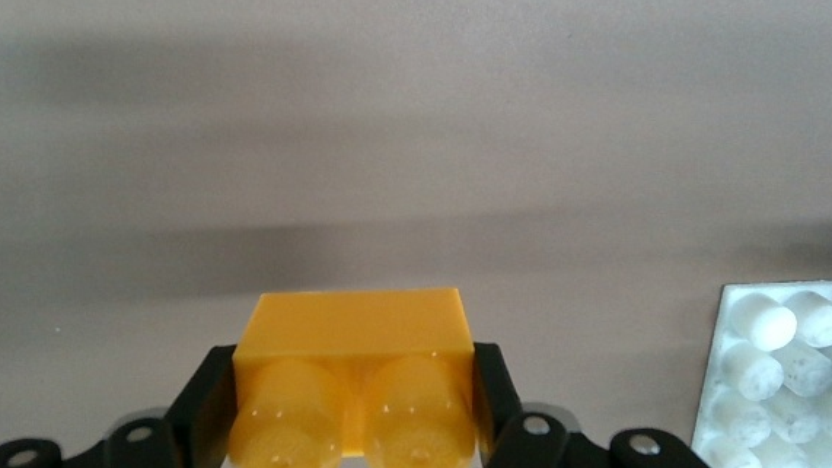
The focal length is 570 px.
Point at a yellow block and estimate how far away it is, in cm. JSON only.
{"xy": [356, 346], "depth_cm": 14.8}
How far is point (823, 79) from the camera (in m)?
0.29
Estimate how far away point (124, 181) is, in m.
0.26
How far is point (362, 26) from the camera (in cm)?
25.4
